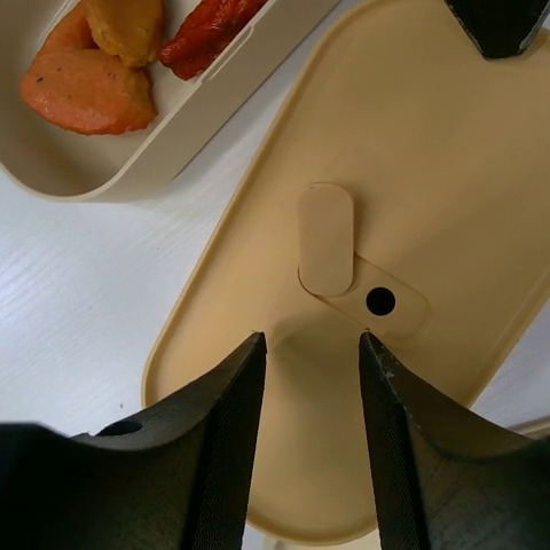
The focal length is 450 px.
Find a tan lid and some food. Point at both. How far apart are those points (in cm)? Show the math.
Tan lid: at (477, 166), depth ≈ 13.6 cm
Food: at (126, 28), depth ≈ 17.4 cm
Gap in the image plane ≈ 13.9 cm
Depth gap = 17.4 - 13.6 = 3.8 cm
Distance = √(gap in the image plane² + depth gap²) = √(13.9² + 3.8²) = 14.4 cm
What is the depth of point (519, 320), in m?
0.143
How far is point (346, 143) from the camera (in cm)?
14.3
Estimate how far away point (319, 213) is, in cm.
14.3
